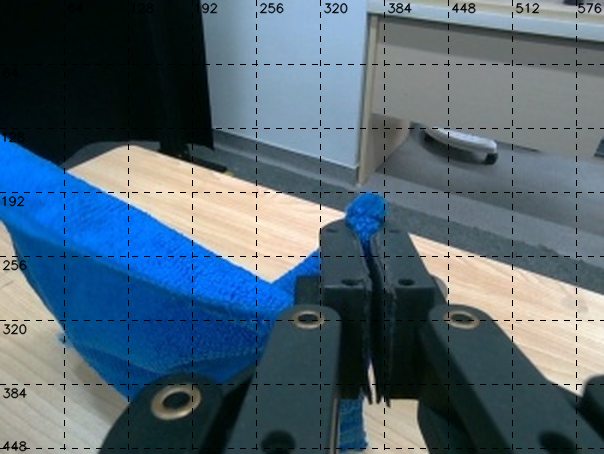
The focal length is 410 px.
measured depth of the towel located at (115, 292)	13.3 cm.
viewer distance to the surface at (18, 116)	139.1 cm.
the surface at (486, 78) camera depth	129.4 cm.
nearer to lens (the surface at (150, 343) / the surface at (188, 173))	The surface at (150, 343).
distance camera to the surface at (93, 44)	148.9 cm.
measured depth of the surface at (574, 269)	127.6 cm.
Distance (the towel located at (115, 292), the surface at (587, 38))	137.9 cm.
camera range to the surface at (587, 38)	107.9 cm.
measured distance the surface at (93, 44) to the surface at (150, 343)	165.7 cm.
